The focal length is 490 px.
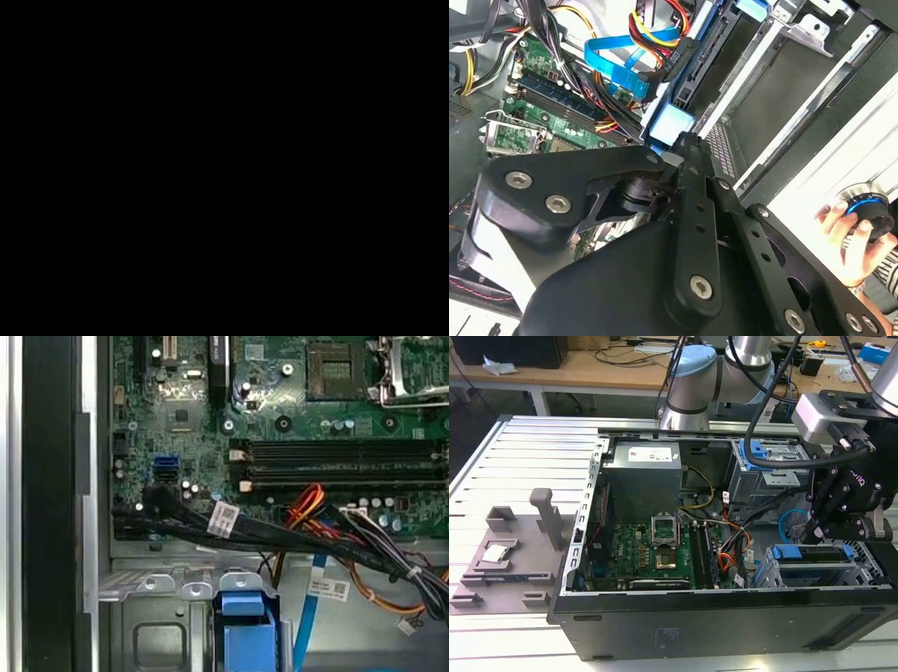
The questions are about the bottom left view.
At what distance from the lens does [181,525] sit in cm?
27.8

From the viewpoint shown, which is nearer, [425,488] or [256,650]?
[256,650]

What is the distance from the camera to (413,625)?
352mm

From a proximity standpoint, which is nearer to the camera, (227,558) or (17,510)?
(227,558)

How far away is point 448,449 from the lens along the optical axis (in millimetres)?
333

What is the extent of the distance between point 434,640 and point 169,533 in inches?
8.44

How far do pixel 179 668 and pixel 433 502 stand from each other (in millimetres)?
214

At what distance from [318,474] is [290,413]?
0.156 feet

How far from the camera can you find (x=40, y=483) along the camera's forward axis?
17.7 centimetres

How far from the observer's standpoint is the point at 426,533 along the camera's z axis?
0.35 m

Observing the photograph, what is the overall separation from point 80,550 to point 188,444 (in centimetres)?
17.1

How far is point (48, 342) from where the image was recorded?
0.18 m

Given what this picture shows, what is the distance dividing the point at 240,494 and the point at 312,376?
0.10 meters

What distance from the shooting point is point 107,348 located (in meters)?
0.34

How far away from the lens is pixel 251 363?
0.34m

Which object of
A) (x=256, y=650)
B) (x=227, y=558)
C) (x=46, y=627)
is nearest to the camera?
(x=46, y=627)

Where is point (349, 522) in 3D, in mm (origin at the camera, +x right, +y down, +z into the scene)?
(74, 11, 291)

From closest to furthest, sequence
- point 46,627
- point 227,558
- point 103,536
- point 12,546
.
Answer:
point 46,627 < point 103,536 < point 227,558 < point 12,546

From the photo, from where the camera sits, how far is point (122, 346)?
34.0cm

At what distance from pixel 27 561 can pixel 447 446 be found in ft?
0.92

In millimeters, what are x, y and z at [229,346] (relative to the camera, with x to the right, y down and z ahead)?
(3, -89, 277)

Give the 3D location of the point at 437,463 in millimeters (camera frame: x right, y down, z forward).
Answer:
(145, -27, 336)

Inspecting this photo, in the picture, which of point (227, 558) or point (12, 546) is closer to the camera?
point (227, 558)
